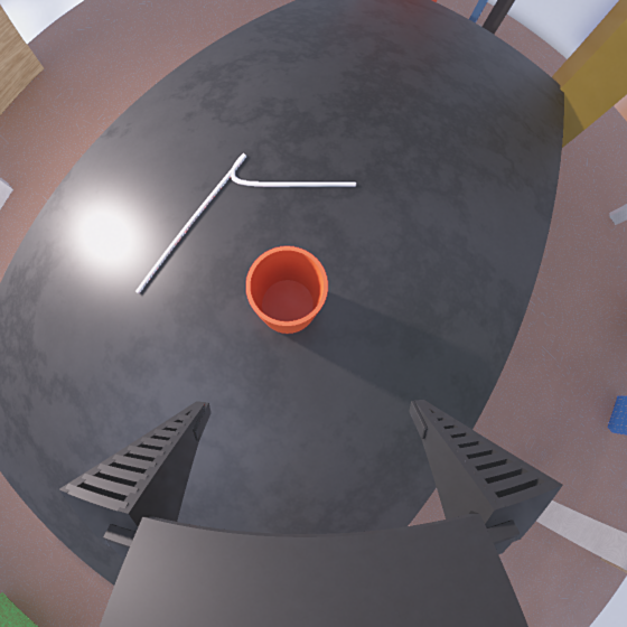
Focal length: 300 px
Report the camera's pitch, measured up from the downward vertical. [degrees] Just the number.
9

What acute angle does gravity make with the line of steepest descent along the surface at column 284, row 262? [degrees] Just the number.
1

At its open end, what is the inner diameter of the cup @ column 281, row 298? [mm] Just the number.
75

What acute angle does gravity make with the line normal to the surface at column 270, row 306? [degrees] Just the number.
0

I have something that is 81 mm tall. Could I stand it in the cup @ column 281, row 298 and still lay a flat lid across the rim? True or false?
True

